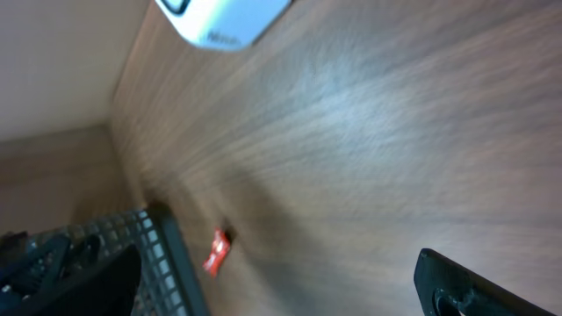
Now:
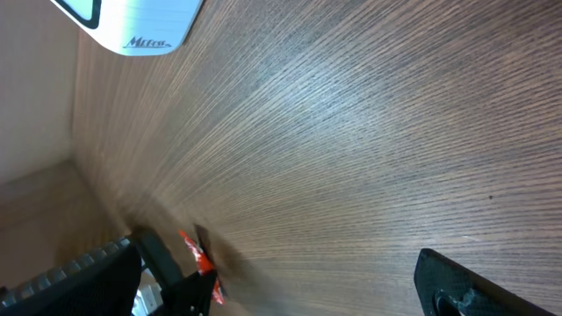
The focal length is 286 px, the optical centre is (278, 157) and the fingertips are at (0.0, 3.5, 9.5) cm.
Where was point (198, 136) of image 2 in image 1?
[244, 132]
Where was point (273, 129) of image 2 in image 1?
[325, 144]
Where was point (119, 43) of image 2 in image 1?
[197, 35]
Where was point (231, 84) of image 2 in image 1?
[292, 91]
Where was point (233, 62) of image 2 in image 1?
[300, 71]
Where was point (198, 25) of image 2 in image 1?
[273, 31]
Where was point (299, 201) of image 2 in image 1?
[333, 216]
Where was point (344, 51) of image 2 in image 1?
[420, 89]
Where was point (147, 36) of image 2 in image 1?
[223, 32]
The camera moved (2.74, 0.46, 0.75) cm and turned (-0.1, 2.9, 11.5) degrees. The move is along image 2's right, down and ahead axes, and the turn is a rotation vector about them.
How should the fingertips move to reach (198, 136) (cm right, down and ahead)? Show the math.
Match in image 1: (244, 132)
Lens distortion: small
Without the rotation = (244, 132) rotated by (0.1, -2.9, -11.5) degrees = (225, 140)
Shift in x = 225 - 198 = 27 px
Pixels from centre = 225 - 278 = -53 px
Depth = (focal length * move right - pixels from centre * move ahead) / shift = (286 * 2.74 - (-53) * 0.75) / 27 = (783.64 - (-39.75)) / 27 = 823.39 / 27 = 30.5 cm
Right of the camera = (x - centre x) * depth / focal length = (198 - 278) * 30.5 / 286 = -8.5 cm
Down from the camera = (y - centre y) * depth / focal length = (136 - 157) * 30.5 / 286 = -2.2 cm
Offset = (right, down, depth) - fingertips = (-8.5, -2.2, 30.5) - (0.0, 3.5, 9.5) = (-8.5, -5.7, 21.0) cm
Would closing now pinch that exact spot? no
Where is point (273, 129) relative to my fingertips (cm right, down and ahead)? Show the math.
Match in image 1: (325, 144)
Lens distortion: small
Without the rotation = (325, 144) rotated by (0.1, -2.9, -11.5) degrees = (307, 136)
Shift in x = 307 - 273 = 34 px
Pixels from centre = 307 - 278 = 29 px
Depth = (focal length * move right - pixels from centre * move ahead) / shift = (286 * 2.74 - 29 * 0.75) / 34 = (783.64 - 21.75) / 34 = 761.89 / 34 = 22.4 cm
Right of the camera = (x - centre x) * depth / focal length = (273 - 278) * 22.4 / 286 = -0.4 cm
Down from the camera = (y - centre y) * depth / focal length = (129 - 157) * 22.4 / 286 = -2.2 cm
Offset = (right, down, depth) - fingertips = (-0.4, -2.2, 22.4) - (0.0, 3.5, 9.5) = (-0.4, -5.7, 12.9) cm
Would closing now pinch that exact spot? no
